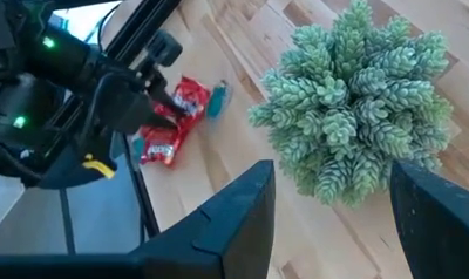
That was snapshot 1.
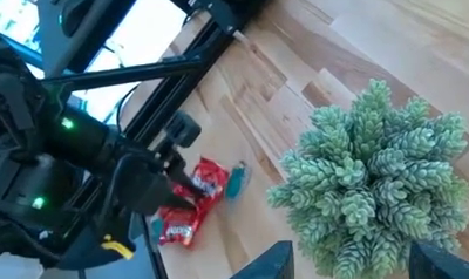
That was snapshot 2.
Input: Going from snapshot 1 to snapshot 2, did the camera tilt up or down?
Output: up
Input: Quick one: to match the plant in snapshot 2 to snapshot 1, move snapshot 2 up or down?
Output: up
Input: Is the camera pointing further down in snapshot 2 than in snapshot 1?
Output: no
